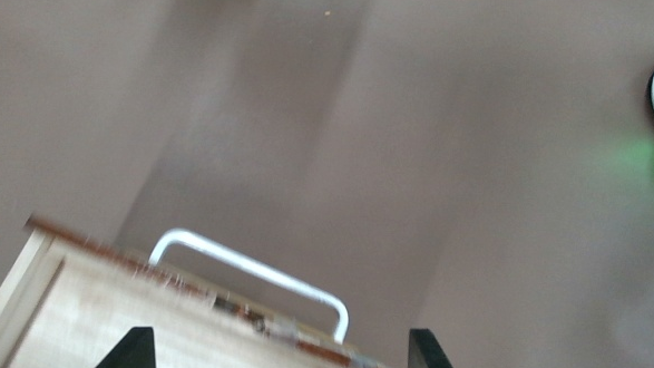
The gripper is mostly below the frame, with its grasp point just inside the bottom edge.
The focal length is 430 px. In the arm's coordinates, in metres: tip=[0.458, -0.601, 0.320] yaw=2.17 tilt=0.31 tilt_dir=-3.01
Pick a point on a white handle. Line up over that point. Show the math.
White handle: pixel (253, 267)
Spot straight below the gripper: (260, 299)
Error right in the picture ≈ -0.008 m
Error up in the picture ≈ 0.036 m
Picture right, in the arm's axes = (cos(yaw), sin(yaw)) = (cos(2.17), sin(2.17)) = (-0.564, 0.826)
Picture up, in the arm's axes = (-sin(yaw), cos(yaw)) = (-0.826, -0.564)
Move = error right × picture right + error up × picture up = -0.008 × (-0.564, 0.826) + 0.036 × (-0.826, -0.564) = (-0.025, -0.027) m
Target = tip + move = (0.458, -0.601) + (-0.025, -0.027) = (0.433, -0.628) m
Length of the move = √((-0.025)² + (-0.027)²) = 0.037 m
Lined up before the move (within 0.02 m)? 0.037 ≥ 0.02, so no
